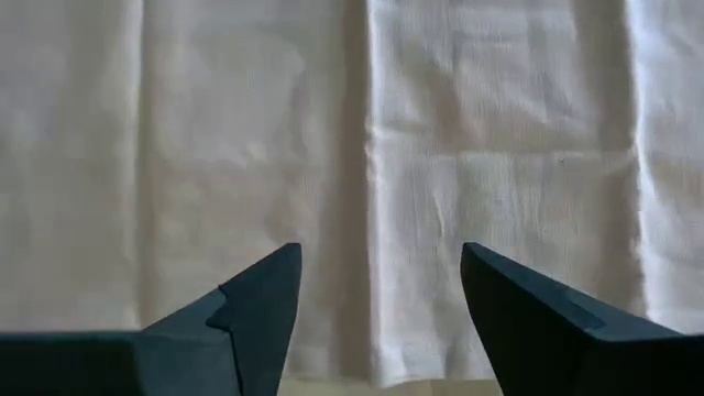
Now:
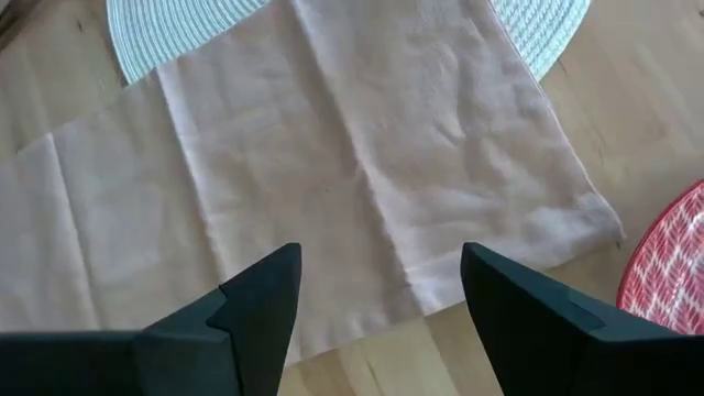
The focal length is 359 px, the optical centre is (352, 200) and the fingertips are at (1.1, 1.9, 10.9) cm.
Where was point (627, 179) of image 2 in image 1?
out of view
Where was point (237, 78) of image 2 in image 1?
out of view
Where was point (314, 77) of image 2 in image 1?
out of view
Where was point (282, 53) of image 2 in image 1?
out of view
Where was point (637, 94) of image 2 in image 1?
out of view
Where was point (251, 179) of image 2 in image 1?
[453, 101]
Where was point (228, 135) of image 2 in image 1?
[439, 26]
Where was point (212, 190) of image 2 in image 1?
[391, 93]
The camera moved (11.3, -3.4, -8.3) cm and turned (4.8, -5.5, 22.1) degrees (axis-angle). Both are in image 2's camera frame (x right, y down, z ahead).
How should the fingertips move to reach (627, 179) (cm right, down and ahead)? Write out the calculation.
Same point in image 1: out of view, so can't triangulate
Depth by eye ~ 20.1 cm
Right of the camera ~ 15.6 cm
Down from the camera ~ -1.1 cm
Offset = (right, down, depth) - fingertips = (15.6, -1.1, 20.1) - (1.1, 1.9, 10.9) = (14.5, -3.0, 9.2) cm
Is that point where the fingertips would close? no
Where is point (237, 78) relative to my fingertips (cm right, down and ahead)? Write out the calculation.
Same point in image 1: out of view, so can't triangulate
Depth by eye ~ 25.1 cm
Right of the camera ~ -8.2 cm
Down from the camera ~ -8.5 cm
Offset = (right, down, depth) - fingertips = (-8.2, -8.5, 25.1) - (1.1, 1.9, 10.9) = (-9.3, -10.4, 14.2) cm
Is that point where the fingertips would close? no
